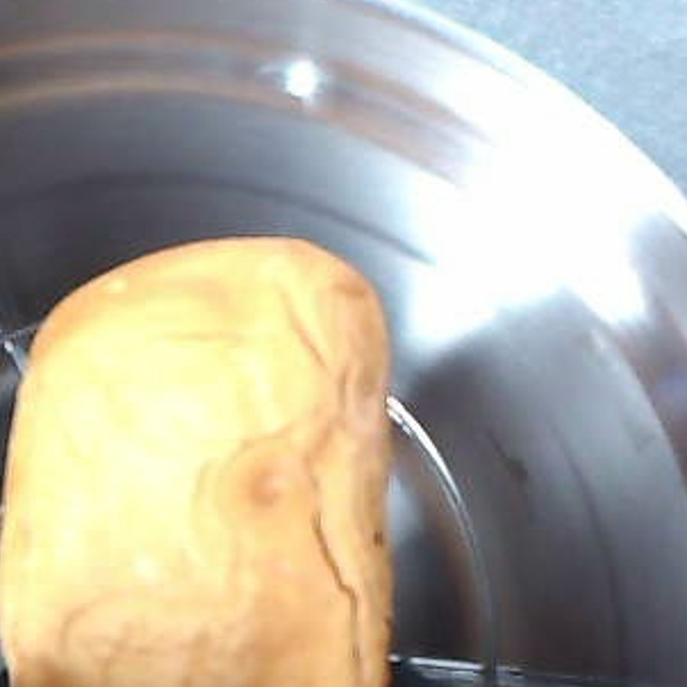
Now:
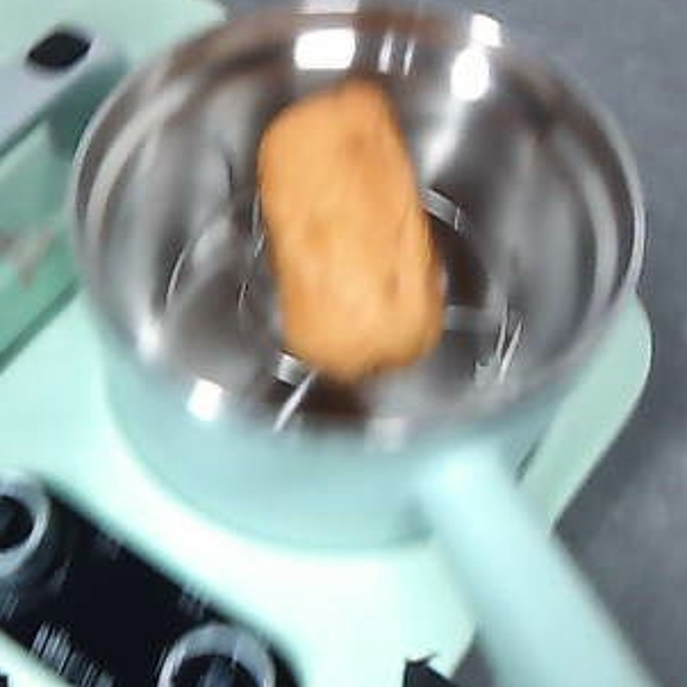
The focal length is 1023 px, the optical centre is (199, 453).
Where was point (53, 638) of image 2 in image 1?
out of view
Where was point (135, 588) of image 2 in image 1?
out of view
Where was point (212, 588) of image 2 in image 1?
out of view
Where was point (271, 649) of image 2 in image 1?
out of view
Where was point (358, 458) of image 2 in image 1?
out of view
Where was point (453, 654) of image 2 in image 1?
out of view
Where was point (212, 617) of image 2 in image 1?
out of view
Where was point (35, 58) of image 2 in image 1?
out of view
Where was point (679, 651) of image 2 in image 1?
out of view
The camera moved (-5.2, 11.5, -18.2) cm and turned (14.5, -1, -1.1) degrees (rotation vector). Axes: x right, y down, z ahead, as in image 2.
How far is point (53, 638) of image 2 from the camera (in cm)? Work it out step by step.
In image 1: out of view, so can't triangulate
Estimated depth ~ 31.0 cm
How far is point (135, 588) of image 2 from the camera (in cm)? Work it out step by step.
In image 1: out of view, so can't triangulate
Estimated depth ~ 31.7 cm
